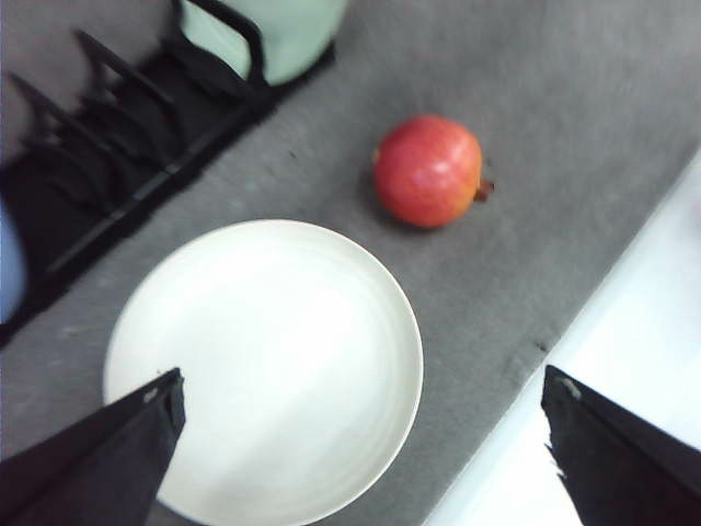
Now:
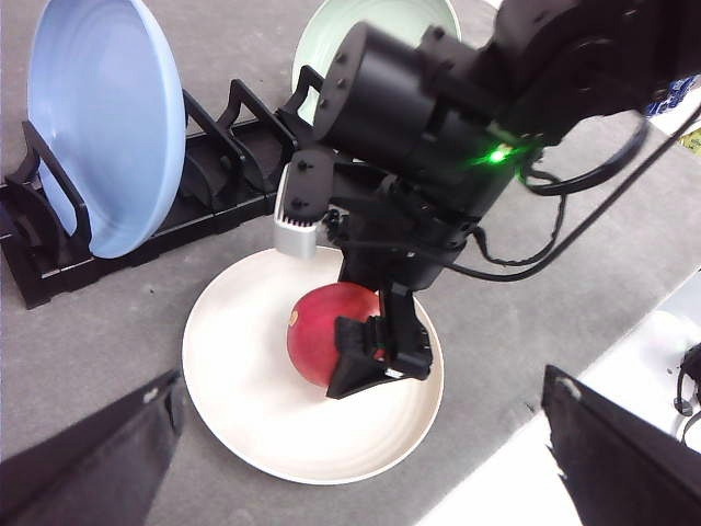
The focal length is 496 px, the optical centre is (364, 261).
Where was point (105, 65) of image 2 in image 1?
out of view
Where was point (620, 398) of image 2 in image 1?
[654, 300]
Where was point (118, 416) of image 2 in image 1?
on the gripper
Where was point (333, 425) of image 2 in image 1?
[305, 441]
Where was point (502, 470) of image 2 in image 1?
[514, 435]
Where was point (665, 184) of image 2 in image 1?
out of view
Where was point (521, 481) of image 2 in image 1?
[539, 442]
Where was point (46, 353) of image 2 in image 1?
out of view
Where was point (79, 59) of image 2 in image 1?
out of view
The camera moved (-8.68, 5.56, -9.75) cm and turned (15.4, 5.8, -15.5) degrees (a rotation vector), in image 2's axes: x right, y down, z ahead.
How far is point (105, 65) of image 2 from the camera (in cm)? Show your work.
Match in image 1: out of view, so can't triangulate
Estimated depth ≈ 38.6 cm
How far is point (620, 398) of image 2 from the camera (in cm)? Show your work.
Match in image 1: (654, 300)
Lens distortion: small
With the camera's turn undone = (654, 300) rotated by (-15.4, -5.8, 15.5) degrees = (571, 507)
Parallax in y = 507 - 398 = 109 px
Pixels from centre = 507 - 261 = 246 px
Depth = (focal length * move down - pixels from centre * move ahead) / parallax = (496 * 5.56 - 246 * (-9.75)) / 109 = (2757.76 - (-2398.5)) / 109 = 5156.26 / 109 = 47.3 cm
